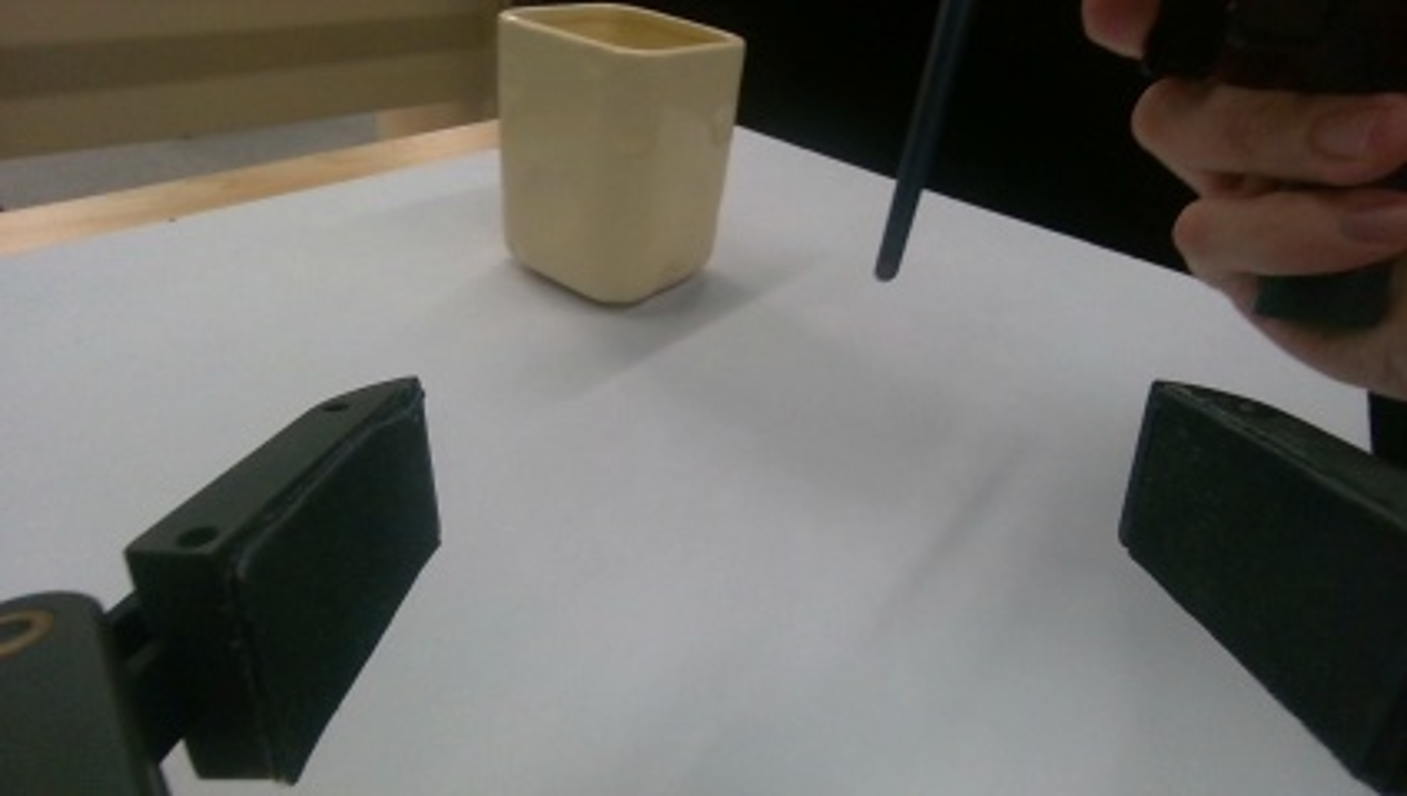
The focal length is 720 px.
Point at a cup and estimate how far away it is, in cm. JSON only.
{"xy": [618, 74], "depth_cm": 26.6}
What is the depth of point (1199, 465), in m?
0.08
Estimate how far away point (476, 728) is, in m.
0.17
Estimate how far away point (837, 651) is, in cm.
20.0
